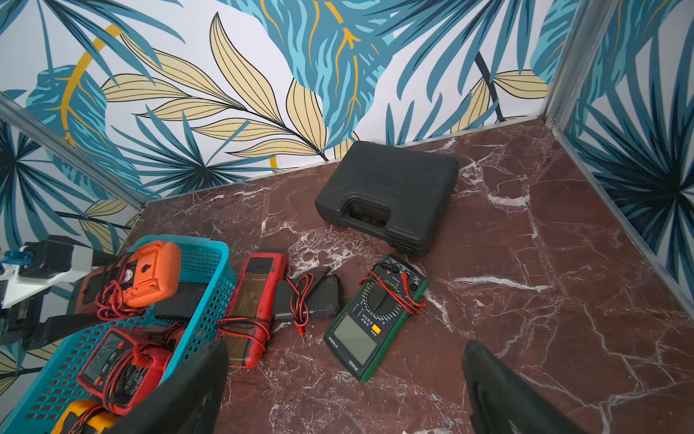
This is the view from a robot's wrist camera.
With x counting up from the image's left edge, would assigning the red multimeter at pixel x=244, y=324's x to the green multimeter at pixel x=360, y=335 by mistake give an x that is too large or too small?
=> too small
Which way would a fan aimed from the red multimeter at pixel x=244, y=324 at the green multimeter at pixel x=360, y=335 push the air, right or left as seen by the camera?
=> right
